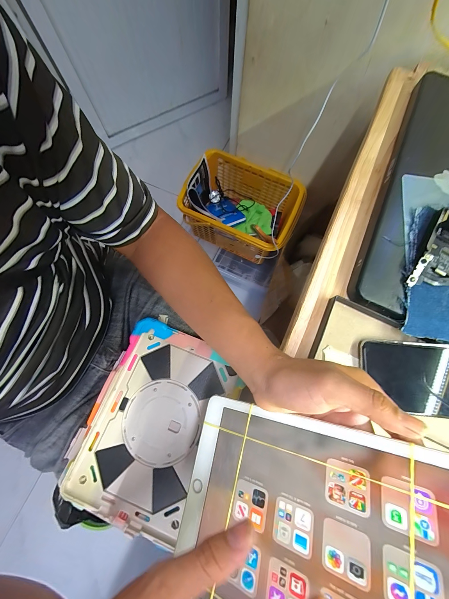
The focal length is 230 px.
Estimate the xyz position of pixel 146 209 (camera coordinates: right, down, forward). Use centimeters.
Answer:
(-9.3, -10.7, 27.8)

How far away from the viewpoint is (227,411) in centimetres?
24.8

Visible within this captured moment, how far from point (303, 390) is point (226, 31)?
151.5 centimetres

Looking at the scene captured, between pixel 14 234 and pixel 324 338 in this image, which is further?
pixel 324 338

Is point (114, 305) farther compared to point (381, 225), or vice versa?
point (114, 305)

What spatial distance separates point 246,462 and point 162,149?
144.0 centimetres

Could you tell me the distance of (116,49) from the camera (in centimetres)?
86.0

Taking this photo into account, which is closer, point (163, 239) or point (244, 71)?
point (163, 239)

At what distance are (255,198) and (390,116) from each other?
56.6cm

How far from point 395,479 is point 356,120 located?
0.656 metres

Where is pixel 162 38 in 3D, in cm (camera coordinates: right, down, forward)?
(-23.3, -97.7, 87.3)

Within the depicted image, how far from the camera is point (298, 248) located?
2.551 ft

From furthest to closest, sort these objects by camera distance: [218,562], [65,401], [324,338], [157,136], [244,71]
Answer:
[157,136]
[244,71]
[65,401]
[324,338]
[218,562]

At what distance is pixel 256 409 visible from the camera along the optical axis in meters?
0.234

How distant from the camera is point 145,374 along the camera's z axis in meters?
0.356

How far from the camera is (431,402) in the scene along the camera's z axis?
22.9 centimetres

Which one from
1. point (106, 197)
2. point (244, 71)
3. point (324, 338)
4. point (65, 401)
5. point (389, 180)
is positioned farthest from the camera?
point (244, 71)

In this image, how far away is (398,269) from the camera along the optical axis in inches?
10.29

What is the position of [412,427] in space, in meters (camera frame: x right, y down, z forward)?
(0.126, 0.086, 0.157)

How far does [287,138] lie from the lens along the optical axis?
65.1 centimetres

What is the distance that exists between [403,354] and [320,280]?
0.112 m

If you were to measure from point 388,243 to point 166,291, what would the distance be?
26.4 centimetres

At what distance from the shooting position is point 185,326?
14.98 inches
